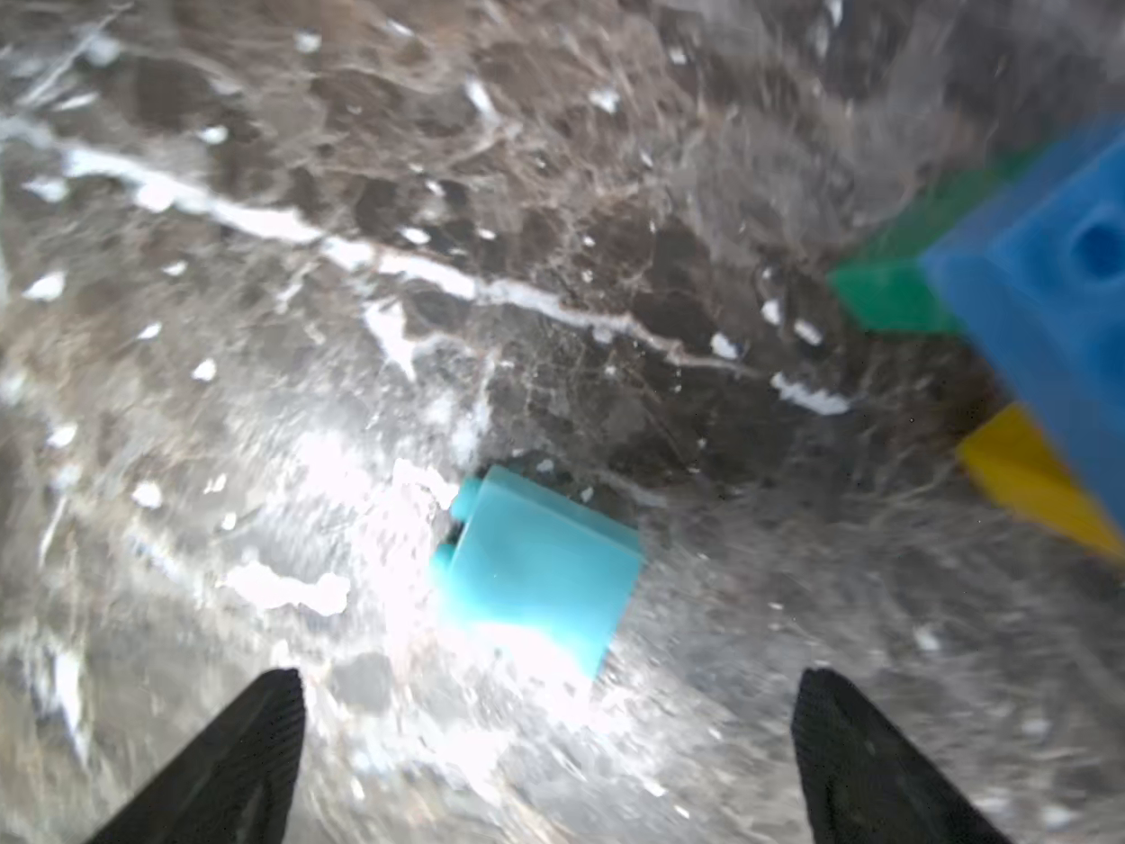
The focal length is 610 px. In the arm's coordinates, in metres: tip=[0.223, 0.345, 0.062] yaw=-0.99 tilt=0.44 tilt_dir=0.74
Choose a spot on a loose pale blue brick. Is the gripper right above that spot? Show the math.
Loose pale blue brick: pixel (535, 567)
Where the gripper would land: (558, 597)
Error right in the picture ~ -0.006 m
Error up in the picture ~ 0.006 m
Picture right, in the arm's axes = (cos(yaw), sin(yaw)) = (cos(-0.99), sin(-0.99)) = (0.549, -0.836)
Picture up, in the arm's axes = (-sin(yaw), cos(yaw)) = (0.836, 0.549)
Move = error right * picture right + error up * picture up = -0.006 * (0.549, -0.836) + 0.006 * (0.836, 0.549) = (0.002, 0.008) m
Target = tip + move = (0.223, 0.345) + (0.002, 0.008) = (0.225, 0.353) m
Distance to move = sqrt(0.002**2 + 0.008**2) = 0.008 m
Lined up (within 0.02 m)? 0.008 < 0.02, so yes
